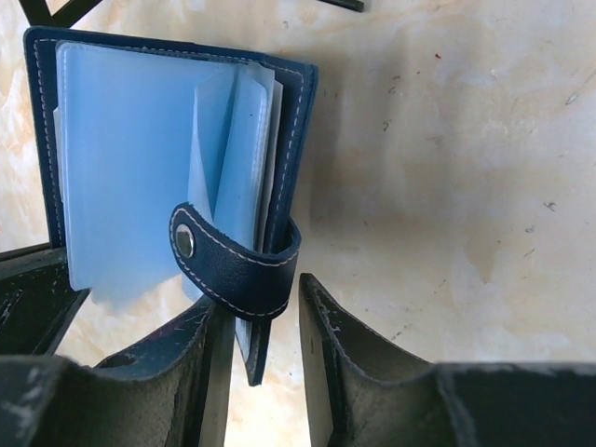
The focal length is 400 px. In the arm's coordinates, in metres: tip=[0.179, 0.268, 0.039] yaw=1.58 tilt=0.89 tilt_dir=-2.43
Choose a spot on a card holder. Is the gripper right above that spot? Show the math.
Card holder: at (241, 272)
Where the gripper would land: (310, 262)
Gap right in the picture ≈ 0.022 m, ignoring height (the point only appears left of the landing spot because of the viewpoint)
Gap up in the picture ≈ 0.020 m, ignoring height (the point only appears below the landing spot because of the viewpoint)
Picture right, in the arm's axes = (cos(yaw), sin(yaw)) = (cos(1.58), sin(1.58)) = (-0.009, 1.000)
Picture up, in the arm's axes = (-sin(yaw), cos(yaw)) = (-1.000, -0.009)
Move = gap right × picture right + gap up × picture up = 0.022 × (-0.009, 1.000) + 0.020 × (-1.000, -0.009) = (-0.020, 0.022) m
New position = tip + move = (0.179, 0.268) + (-0.020, 0.022) = (0.159, 0.290) m
Length of the move = √((-0.020)² + 0.022²) = 0.030 m
Lined up (within 0.02 m)? 0.030 ≥ 0.02, so no
